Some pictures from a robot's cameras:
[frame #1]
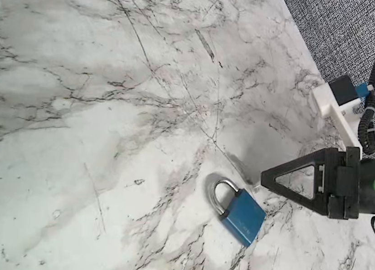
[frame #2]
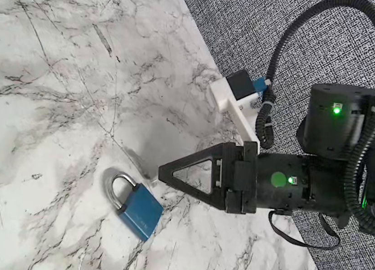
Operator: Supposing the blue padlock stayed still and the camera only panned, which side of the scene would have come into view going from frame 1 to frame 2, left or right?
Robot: right
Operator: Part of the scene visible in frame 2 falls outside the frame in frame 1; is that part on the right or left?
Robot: right
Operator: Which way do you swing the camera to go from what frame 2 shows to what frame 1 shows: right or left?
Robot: left
